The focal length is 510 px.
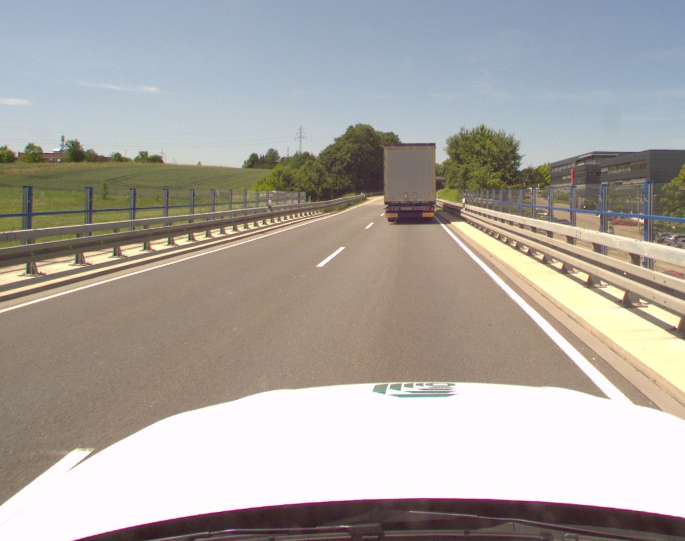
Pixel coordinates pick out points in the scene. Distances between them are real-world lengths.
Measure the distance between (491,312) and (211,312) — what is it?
3.59 metres

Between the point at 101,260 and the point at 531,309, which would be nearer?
the point at 531,309

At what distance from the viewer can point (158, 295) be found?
27.2 ft

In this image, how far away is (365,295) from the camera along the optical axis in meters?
7.61

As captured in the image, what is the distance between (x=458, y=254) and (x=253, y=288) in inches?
234

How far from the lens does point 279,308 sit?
23.5 ft

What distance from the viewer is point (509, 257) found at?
1074 cm

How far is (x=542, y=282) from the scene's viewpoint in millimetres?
7609

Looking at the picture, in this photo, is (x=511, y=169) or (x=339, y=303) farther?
(x=511, y=169)

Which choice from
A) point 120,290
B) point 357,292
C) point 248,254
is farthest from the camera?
point 248,254

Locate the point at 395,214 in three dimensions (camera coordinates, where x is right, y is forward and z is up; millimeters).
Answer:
(2621, 24184, 2669)

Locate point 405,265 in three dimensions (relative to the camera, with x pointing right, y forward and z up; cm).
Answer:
(134, 1056, 10)

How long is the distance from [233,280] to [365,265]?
9.31 feet

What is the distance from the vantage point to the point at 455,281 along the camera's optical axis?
868 cm

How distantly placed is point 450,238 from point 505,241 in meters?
2.67

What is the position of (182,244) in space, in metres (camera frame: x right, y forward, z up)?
(-4.57, 15.59, 0.83)

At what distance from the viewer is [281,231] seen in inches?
860

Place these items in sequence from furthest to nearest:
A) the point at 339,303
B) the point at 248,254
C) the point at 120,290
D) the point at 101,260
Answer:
the point at 248,254, the point at 101,260, the point at 120,290, the point at 339,303

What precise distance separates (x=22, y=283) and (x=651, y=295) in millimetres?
9361

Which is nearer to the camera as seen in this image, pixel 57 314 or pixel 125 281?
pixel 57 314

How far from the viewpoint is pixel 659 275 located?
476cm

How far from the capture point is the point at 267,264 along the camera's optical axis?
11.4 m

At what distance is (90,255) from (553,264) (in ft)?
34.0
